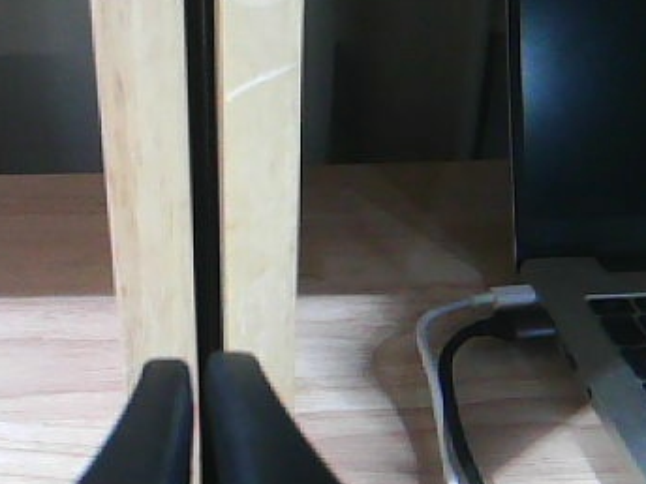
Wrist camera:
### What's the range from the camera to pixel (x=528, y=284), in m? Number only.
0.413

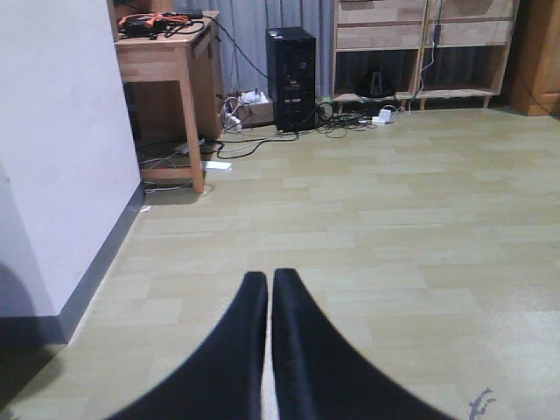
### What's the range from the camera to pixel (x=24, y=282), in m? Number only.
1.118

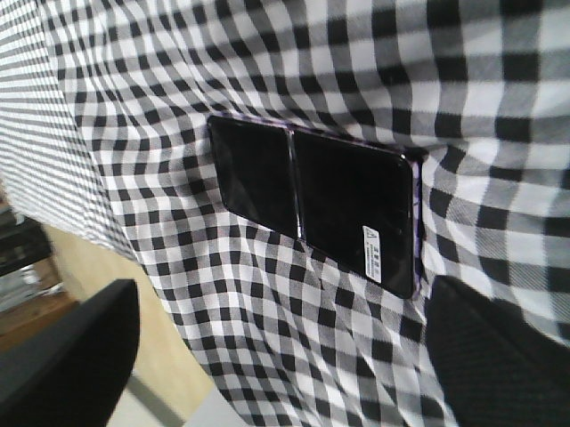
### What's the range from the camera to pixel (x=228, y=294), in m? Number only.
0.317

